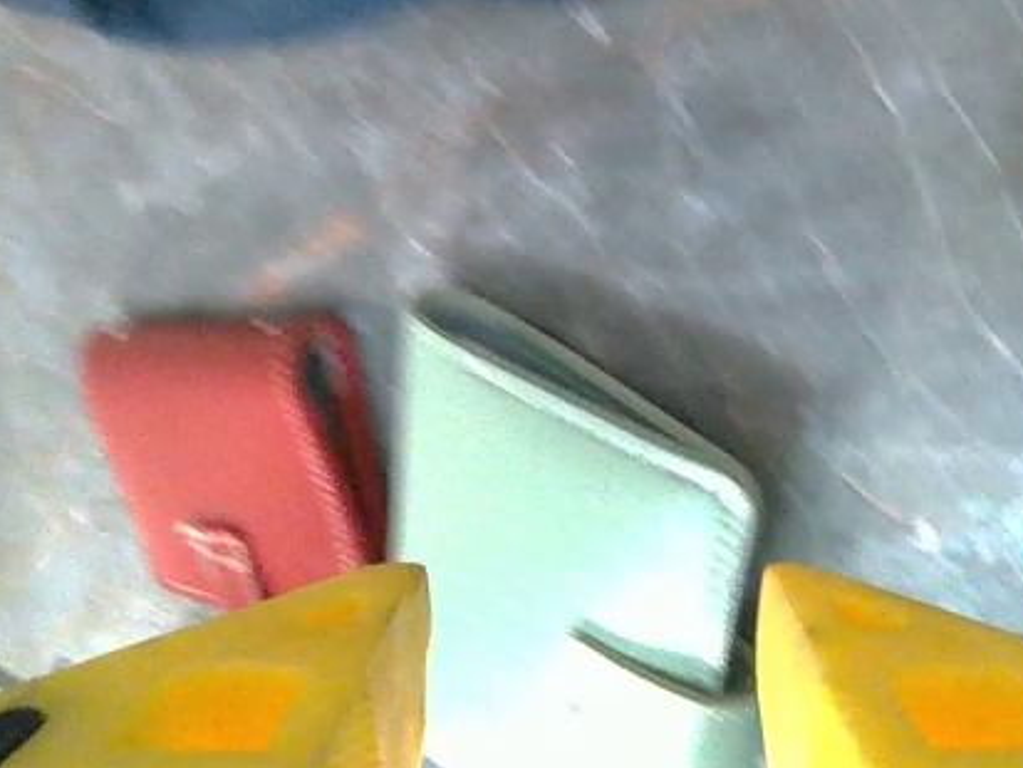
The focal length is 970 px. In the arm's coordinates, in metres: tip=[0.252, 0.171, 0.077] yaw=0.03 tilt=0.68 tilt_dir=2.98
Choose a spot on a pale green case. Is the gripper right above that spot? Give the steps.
Pale green case: pixel (573, 516)
Going straight down, the gripper lands at: (863, 381)
Offset right in the picture ≈ -0.043 m
Offset up in the picture ≈ -0.033 m
Picture right, in the arm's axes = (cos(yaw), sin(yaw)) = (cos(0.03), sin(0.03)) = (1.000, 0.030)
Picture up, in the arm's axes = (-sin(yaw), cos(yaw)) = (-0.030, 1.000)
Move = offset right × picture right + offset up × picture up = -0.043 × (1.000, 0.030) + (-0.033) × (-0.030, 1.000) = (-0.042, -0.034) m
Goal = tip + move = (0.252, 0.171) + (-0.042, -0.034) = (0.210, 0.137) m
Length of the move = √((-0.042)² + (-0.034)²) = 0.054 m
Lined up (within 0.02 m)? 0.054 ≥ 0.02, so no
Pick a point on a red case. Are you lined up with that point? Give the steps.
Red case: pixel (226, 454)
Going straight down, the gripper lands at: (863, 381)
Offset right in the picture ≈ -0.145 m
Offset up in the picture ≈ -0.056 m
Picture right, in the arm's axes = (cos(yaw), sin(yaw)) = (cos(0.03), sin(0.03)) = (1.000, 0.030)
Picture up, in the arm's axes = (-sin(yaw), cos(yaw)) = (-0.030, 1.000)
Move = offset right × picture right + offset up × picture up = -0.145 × (1.000, 0.030) + (-0.056) × (-0.030, 1.000) = (-0.143, -0.060) m
Goal = tip + move = (0.252, 0.171) + (-0.143, -0.060) = (0.109, 0.111) m
Length of the move = √((-0.143)² + (-0.060)²) = 0.155 m
Lined up (within 0.02 m)? 0.155 ≥ 0.02, so no
